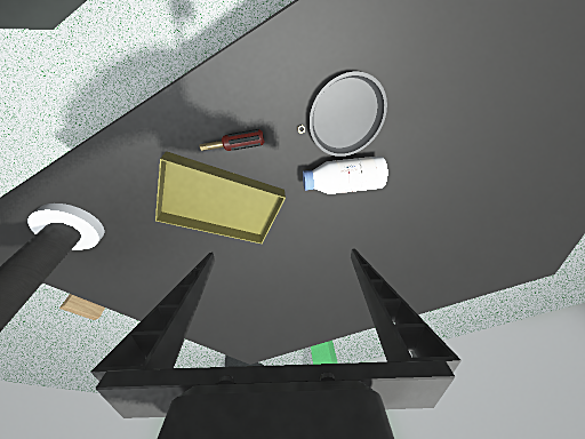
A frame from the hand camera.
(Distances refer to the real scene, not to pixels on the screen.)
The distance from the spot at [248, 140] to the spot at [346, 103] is 14.0 centimeters.
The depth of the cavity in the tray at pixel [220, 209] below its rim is 2.3 centimeters.
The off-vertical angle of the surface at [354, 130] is 90 degrees.
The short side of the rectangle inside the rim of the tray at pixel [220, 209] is 11.2 centimeters.
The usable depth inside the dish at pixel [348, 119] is 1.2 centimeters.
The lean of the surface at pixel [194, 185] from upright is 90 degrees.
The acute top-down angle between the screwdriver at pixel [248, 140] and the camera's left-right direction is 7 degrees.
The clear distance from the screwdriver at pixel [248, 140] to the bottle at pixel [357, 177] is 7.0 centimeters.
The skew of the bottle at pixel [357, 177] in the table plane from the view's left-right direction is 3 degrees.
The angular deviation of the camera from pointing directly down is 42 degrees.
